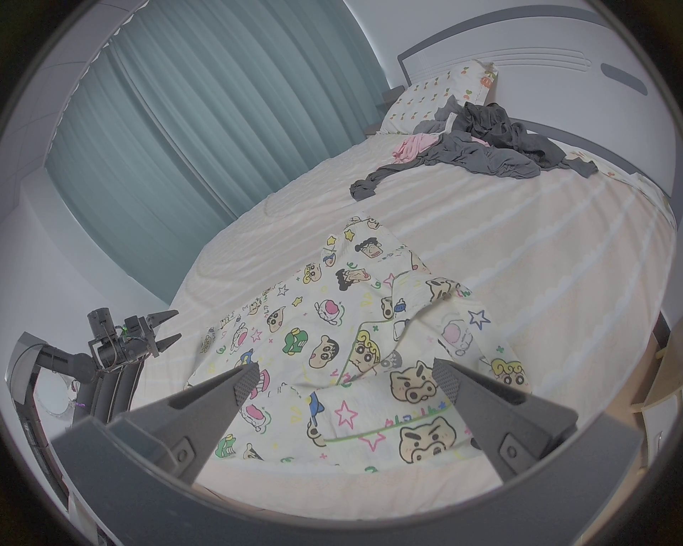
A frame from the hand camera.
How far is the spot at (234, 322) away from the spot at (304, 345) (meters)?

It comes to 0.237 m.

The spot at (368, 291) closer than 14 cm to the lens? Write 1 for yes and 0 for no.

0

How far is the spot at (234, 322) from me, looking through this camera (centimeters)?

Looks like 39.6 cm.

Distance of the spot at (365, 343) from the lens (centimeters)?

That's 21.0 cm.

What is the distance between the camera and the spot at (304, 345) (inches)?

The spot at (304, 345) sits about 10.5 in away.

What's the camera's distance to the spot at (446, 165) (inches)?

It's about 16.4 in away.

